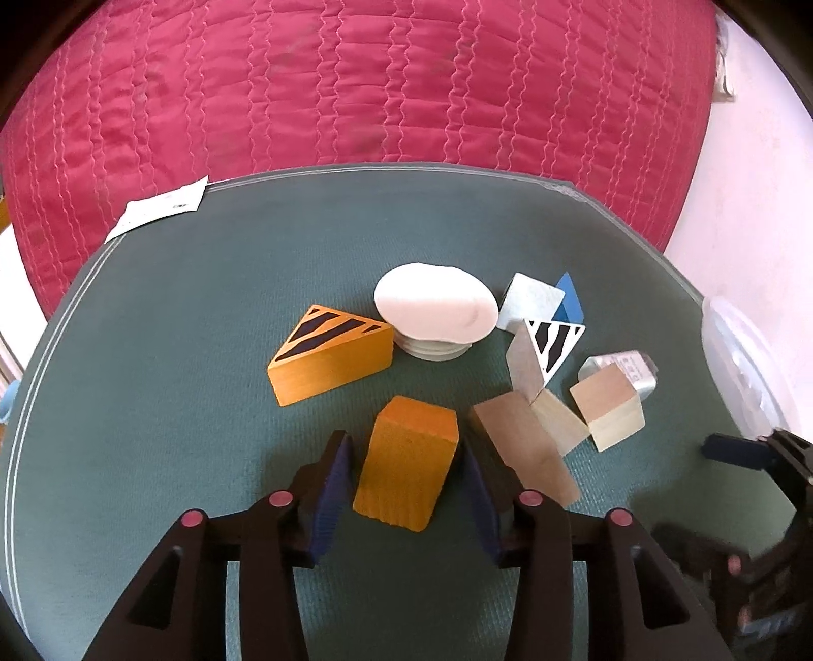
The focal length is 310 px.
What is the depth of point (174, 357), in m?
0.146
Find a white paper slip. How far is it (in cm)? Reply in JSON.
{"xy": [179, 200], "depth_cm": 28.7}
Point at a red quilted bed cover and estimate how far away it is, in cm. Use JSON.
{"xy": [280, 104], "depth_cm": 30.7}
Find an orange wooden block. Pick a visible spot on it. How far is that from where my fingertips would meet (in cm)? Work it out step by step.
Where the fingertips would meet: at (406, 438), depth ≈ 13.1 cm
Orange wooden block: at (413, 444), depth ≈ 10.1 cm
Ahead = object depth - fingertip depth = 10.1 - 13.1 = -3.0 cm
Right of the fingertips ≈ 0.2 cm
Down from the fingertips ≈ -0.6 cm
Total distance = sqrt(ahead^2 + right^2 + down^2) = sqrt((-3.0)^2 + 0.2^2 + (-0.6)^2) = 3.1 cm
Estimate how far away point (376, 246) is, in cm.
23.6
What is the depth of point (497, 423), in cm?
12.5
